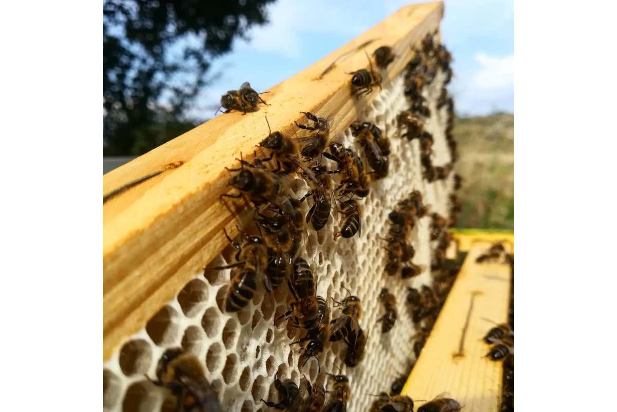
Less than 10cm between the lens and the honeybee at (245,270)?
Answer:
yes
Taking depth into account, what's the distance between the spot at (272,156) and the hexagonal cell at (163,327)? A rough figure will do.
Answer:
~3cm
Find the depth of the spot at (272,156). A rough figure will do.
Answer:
~9cm
